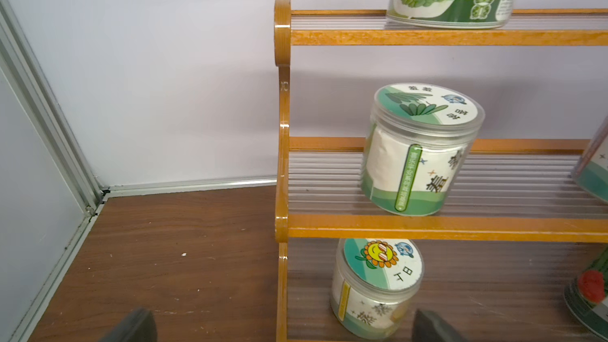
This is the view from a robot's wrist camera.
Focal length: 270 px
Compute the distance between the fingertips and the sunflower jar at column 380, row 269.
196 millimetres
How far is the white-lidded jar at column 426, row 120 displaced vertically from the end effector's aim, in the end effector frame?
up 21 millimetres
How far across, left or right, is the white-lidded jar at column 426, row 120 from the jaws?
right 109 millimetres
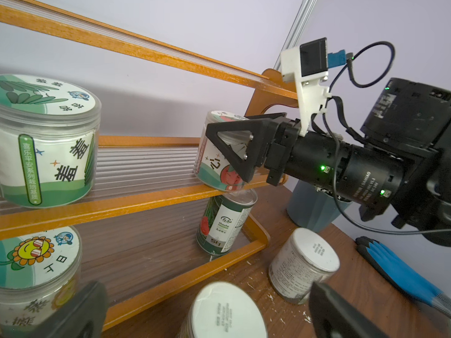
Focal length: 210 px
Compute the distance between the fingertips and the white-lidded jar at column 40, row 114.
155 millimetres
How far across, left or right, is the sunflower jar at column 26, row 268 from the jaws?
left 165 millimetres
